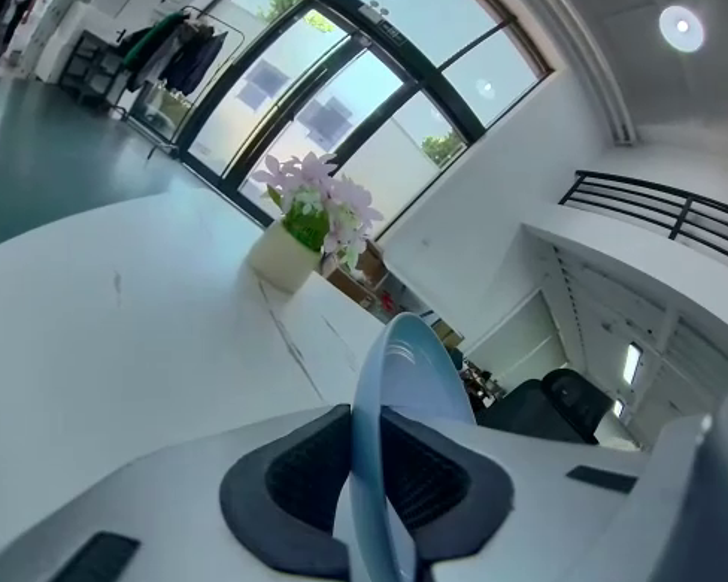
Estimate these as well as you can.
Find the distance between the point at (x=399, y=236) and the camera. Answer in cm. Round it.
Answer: 247 cm
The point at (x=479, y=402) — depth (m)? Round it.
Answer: 3.38 m
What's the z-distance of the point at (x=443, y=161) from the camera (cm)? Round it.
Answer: 243 cm
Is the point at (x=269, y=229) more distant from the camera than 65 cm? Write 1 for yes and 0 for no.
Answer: 0
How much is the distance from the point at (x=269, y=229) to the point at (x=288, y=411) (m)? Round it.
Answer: 0.25 m
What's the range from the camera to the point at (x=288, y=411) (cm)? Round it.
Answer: 19 cm
